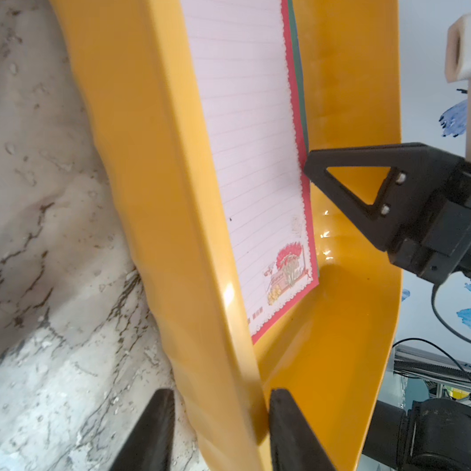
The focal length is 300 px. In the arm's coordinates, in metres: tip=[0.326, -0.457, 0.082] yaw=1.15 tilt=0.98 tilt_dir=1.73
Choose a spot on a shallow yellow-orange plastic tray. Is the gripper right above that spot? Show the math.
Shallow yellow-orange plastic tray: pixel (321, 355)
Spot straight below the gripper: (217, 400)
Offset right in the picture ~ 0.176 m
Offset up in the picture ~ -0.046 m (as if seen from straight overhead; perspective puts the point's pixel above the landing spot)
Picture right, in the arm's axes = (cos(yaw), sin(yaw)) = (cos(1.15), sin(1.15)) = (0.408, 0.913)
Picture up, in the arm's axes = (-sin(yaw), cos(yaw)) = (-0.913, 0.408)
Move = offset right * picture right + offset up * picture up = 0.176 * (0.408, 0.913) + (-0.046) * (-0.913, 0.408) = (0.114, 0.142) m
New position = tip + move = (0.326, -0.457) + (0.114, 0.142) = (0.440, -0.315) m
Length of the move = sqrt(0.114**2 + 0.142**2) = 0.182 m
Lined up (within 0.02 m)? 0.182 >= 0.02, so no
